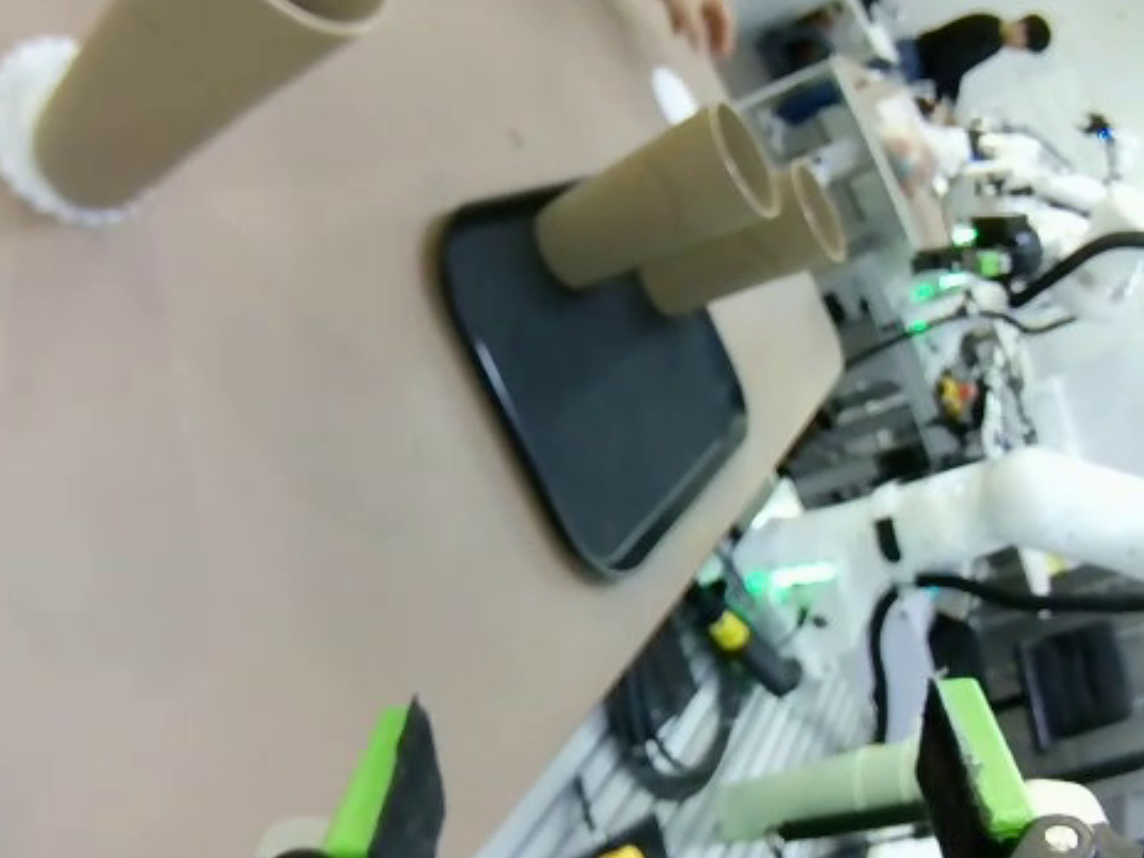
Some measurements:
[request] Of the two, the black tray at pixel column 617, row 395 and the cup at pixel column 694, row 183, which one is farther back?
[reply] The black tray.
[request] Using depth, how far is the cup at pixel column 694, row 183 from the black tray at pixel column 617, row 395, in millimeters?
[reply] 176 mm.
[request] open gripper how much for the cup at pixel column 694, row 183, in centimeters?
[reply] 7.1 cm.
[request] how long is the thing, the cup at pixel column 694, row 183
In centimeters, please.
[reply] 16.9 cm.
